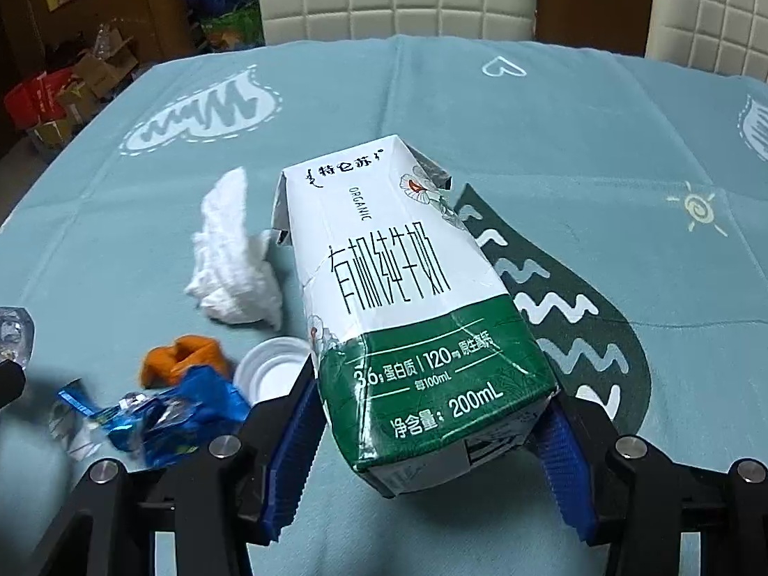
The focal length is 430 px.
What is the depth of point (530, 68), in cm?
38.9
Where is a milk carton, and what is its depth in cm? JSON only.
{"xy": [406, 302], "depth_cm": 9.7}
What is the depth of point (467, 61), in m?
0.399
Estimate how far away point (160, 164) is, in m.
0.299
